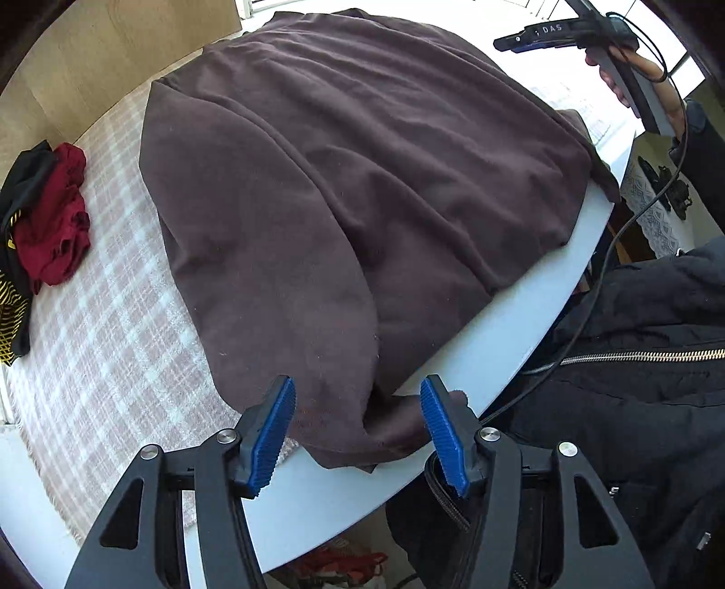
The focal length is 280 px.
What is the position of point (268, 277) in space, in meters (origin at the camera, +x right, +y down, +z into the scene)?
(-0.056, -0.018, 0.165)

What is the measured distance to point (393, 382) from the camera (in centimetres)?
17.1

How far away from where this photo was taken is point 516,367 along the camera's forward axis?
0.625 ft

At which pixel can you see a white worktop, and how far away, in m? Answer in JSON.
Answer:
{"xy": [507, 316], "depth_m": 0.198}

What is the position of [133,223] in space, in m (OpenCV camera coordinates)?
(-0.214, -0.080, 0.193)

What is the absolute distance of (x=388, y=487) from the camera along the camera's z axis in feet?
0.56

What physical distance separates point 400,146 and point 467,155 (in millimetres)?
62

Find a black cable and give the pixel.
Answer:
(607, 254)

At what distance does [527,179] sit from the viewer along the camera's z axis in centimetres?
19.8

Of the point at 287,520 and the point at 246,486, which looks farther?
the point at 287,520

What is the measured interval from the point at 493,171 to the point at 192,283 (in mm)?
256

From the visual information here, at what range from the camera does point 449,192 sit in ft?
0.64

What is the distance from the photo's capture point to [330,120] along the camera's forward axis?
0.20 meters

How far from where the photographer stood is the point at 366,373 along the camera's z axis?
5.65 inches

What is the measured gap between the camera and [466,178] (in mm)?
200

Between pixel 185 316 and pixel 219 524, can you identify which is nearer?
pixel 219 524

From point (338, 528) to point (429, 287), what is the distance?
192mm

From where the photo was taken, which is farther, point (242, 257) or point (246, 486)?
point (242, 257)

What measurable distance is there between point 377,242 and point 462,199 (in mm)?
78
